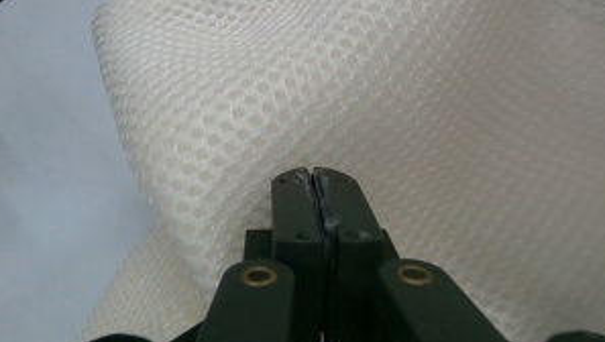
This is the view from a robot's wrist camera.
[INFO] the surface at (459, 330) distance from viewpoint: 6 centimetres.
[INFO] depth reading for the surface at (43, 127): 31 centimetres.
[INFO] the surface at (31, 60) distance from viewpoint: 37 centimetres.
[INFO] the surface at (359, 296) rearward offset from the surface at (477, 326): 2 centimetres.
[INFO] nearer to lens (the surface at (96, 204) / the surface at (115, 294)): The surface at (115, 294).
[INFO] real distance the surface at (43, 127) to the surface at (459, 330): 33 centimetres.
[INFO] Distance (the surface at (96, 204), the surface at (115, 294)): 7 centimetres.
